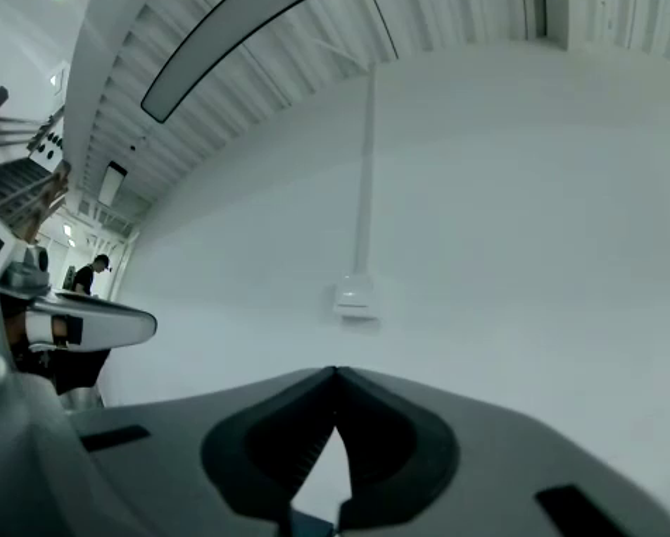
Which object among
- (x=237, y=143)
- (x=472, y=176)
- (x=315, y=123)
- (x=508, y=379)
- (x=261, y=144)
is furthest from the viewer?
(x=237, y=143)

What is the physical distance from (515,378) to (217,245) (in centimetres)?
104.1

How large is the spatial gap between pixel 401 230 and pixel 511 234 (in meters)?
0.23

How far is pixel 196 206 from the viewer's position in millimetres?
1220

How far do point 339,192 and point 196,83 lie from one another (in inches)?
36.97

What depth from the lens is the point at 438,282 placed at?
390mm

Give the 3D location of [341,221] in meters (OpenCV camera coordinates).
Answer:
(0.017, -0.125, 0.564)

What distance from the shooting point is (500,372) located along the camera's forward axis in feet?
0.93

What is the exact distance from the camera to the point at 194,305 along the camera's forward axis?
785 millimetres

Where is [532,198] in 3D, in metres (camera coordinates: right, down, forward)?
(0.423, -0.147, 0.340)

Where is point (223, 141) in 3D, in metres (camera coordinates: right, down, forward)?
(-0.910, -1.015, 1.445)

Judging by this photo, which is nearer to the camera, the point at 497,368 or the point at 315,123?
the point at 497,368

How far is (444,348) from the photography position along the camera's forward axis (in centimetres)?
34.3

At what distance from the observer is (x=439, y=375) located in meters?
0.33

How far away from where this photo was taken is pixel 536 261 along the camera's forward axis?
1.002 ft

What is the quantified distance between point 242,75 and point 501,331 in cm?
168.5

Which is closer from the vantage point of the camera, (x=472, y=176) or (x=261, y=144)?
(x=472, y=176)

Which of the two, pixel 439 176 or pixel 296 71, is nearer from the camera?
pixel 439 176

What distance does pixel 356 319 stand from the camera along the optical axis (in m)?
0.45

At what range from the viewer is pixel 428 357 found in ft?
1.15

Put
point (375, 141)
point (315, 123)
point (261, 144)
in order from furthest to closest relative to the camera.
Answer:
point (261, 144), point (315, 123), point (375, 141)

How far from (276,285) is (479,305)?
496 millimetres

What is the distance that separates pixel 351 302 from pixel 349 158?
48.9 cm
